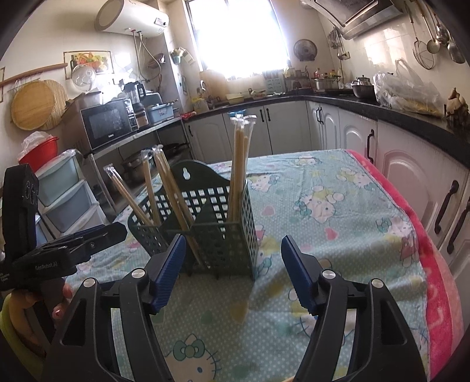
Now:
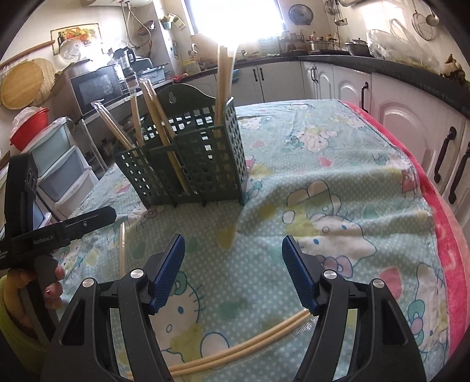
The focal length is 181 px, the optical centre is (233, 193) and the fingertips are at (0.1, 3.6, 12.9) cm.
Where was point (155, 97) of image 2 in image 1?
[169, 170]
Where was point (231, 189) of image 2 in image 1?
[243, 268]
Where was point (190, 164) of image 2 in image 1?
[206, 247]
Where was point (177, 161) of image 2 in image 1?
[193, 240]
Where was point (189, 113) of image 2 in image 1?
[203, 190]
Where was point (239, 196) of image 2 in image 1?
[250, 272]
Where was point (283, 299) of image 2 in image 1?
[285, 364]
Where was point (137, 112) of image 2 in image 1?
[149, 179]
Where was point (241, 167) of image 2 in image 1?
[252, 248]
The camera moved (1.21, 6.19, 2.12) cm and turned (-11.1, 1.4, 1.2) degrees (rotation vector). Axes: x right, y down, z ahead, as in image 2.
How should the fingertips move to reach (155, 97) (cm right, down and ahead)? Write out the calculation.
Match in image 1: (169, 170)
Lens distortion: too large to triangulate
Depth by eye ≈ 21.6 cm
Right of the camera ≈ -11.2 cm
Down from the camera ≈ -13.8 cm
From the fingertips = (right, down, depth) − fingertips = (-11.2, -13.8, 21.6) − (0.1, 3.6, 12.9) = (-11.3, -17.4, 8.7) cm
Between the fingers? no
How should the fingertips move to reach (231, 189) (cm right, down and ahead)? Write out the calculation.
Match in image 1: (243, 268)
Lens distortion: too large to triangulate
Depth by eye ≈ 23.1 cm
Right of the camera = (x − centre x) × depth ÷ focal length = (231 − 233) × 23.1 ÷ 181 = -0.3 cm
Down from the camera = (y − centre y) × depth ÷ focal length = (189 − 193) × 23.1 ÷ 181 = -0.5 cm
From the fingertips = (right, down, depth) − fingertips = (-0.3, -0.5, 23.1) − (0.1, 3.6, 12.9) = (-0.4, -4.1, 10.2) cm
Between the fingers? no
